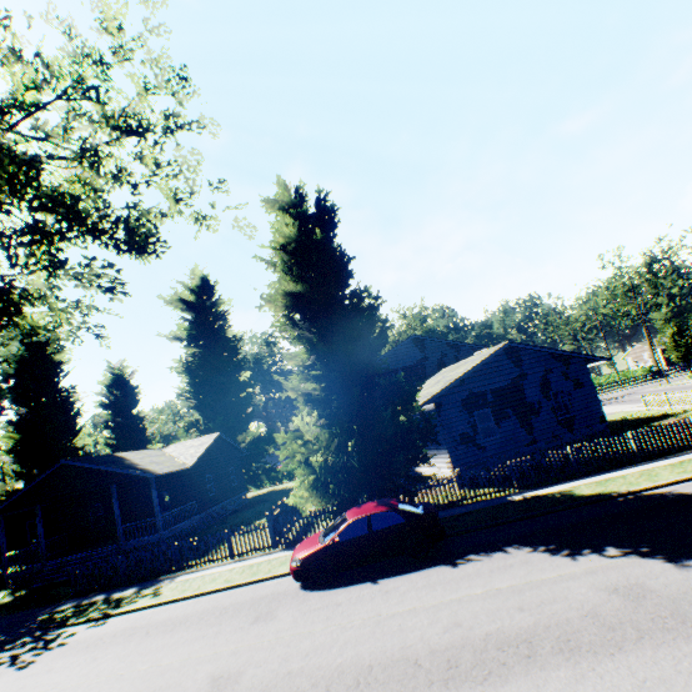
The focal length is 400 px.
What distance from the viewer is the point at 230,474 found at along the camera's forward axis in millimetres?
34912

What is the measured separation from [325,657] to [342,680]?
0.94m

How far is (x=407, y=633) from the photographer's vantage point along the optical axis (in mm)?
7761

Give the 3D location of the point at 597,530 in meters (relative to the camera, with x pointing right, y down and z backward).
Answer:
(6.71, 4.97, -10.63)

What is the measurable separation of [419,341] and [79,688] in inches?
1098

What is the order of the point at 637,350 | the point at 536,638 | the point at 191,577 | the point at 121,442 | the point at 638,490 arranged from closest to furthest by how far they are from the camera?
the point at 536,638, the point at 638,490, the point at 191,577, the point at 121,442, the point at 637,350

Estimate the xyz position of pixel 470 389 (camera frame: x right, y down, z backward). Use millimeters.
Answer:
(6540, 2367, -21215)

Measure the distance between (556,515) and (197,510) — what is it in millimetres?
23746

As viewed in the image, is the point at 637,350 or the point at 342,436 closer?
the point at 342,436

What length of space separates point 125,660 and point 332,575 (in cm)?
565

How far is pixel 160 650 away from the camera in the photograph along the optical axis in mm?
9734

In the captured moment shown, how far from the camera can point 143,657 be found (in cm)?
954

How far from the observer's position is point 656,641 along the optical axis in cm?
595

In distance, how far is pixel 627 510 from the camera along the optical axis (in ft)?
37.9

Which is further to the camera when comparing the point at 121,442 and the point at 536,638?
the point at 121,442

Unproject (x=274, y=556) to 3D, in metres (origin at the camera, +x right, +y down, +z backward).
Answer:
(-2.89, 8.46, -15.54)

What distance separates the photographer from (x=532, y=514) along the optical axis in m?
13.0

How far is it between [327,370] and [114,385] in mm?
36033

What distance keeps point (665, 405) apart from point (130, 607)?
112 feet

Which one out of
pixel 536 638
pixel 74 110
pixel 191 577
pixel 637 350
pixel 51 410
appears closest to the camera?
pixel 536 638

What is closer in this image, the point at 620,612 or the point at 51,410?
the point at 620,612

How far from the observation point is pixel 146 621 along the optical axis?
12050 millimetres

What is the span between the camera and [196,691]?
7496mm
